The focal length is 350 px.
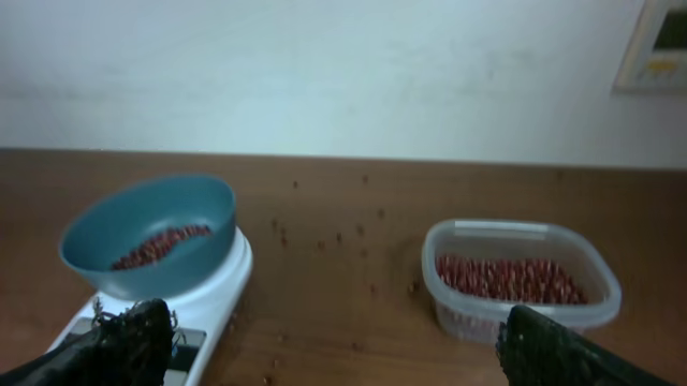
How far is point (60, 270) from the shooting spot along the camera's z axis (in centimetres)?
44.5

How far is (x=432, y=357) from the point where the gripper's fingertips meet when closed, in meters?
0.274

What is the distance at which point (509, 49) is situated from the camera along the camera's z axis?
54.3cm

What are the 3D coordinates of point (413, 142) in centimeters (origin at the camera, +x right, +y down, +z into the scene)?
(13.6, -9.4, 64.8)

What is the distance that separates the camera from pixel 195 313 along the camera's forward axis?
351mm

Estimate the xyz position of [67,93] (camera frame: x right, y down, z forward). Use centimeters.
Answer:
(-56.1, -20.3, 70.7)

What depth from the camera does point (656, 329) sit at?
1.112 feet

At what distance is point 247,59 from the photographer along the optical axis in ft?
2.016

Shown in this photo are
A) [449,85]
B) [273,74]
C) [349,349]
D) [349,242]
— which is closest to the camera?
[349,349]

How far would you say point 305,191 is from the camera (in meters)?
0.584

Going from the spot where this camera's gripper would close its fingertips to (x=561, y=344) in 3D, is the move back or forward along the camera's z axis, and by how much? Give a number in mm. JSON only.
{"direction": "back", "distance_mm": 24}

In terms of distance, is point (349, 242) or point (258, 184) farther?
point (258, 184)

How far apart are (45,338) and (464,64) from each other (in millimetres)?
657

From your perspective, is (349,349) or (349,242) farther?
(349,242)

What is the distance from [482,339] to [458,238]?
0.102 m

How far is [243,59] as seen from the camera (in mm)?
616

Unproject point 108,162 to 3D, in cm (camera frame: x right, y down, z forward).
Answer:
(-47.8, -6.2, 71.4)

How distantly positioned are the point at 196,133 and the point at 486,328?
631 mm

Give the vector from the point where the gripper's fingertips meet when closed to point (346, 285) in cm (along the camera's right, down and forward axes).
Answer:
(0.7, 7.4, 31.1)

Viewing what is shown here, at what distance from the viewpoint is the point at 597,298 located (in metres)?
0.303

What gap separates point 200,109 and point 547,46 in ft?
2.021

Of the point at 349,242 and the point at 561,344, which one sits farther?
the point at 349,242

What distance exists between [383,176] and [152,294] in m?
0.404

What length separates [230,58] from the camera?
0.618m

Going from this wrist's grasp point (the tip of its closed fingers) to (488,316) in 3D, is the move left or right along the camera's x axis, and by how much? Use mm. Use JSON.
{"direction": "right", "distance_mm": 121}

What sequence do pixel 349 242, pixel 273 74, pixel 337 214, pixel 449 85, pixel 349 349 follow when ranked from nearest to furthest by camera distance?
pixel 349 349 → pixel 349 242 → pixel 337 214 → pixel 449 85 → pixel 273 74

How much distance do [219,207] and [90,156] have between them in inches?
19.99
